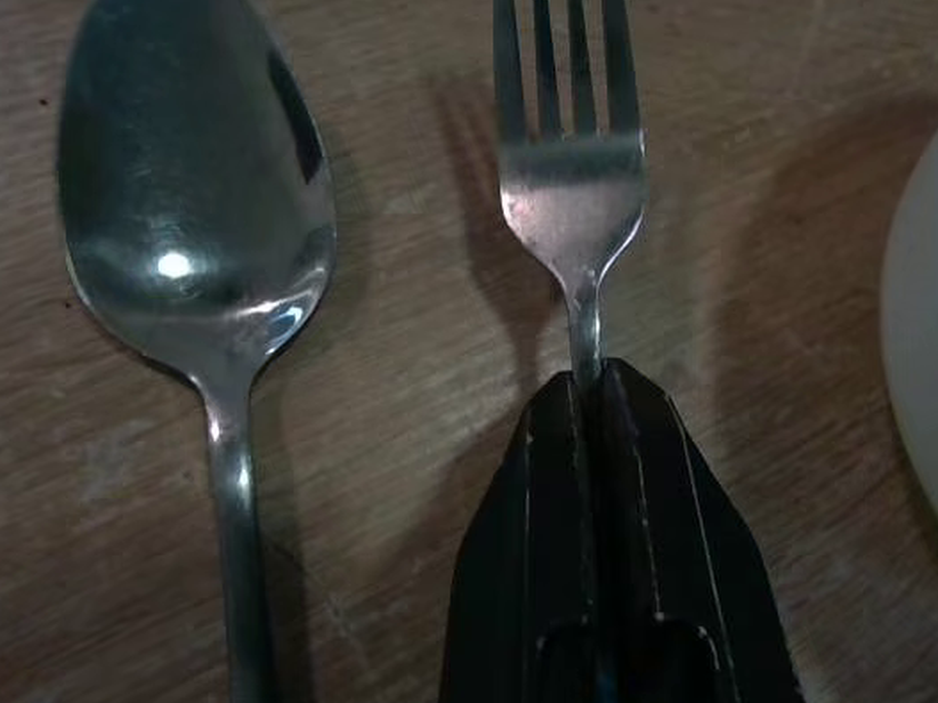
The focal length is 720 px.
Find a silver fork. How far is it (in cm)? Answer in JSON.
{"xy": [575, 187], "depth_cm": 11.0}
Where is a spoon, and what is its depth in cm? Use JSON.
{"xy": [194, 178], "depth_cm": 10.8}
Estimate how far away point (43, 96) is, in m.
0.117
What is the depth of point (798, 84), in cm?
15.9
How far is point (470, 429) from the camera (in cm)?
11.3
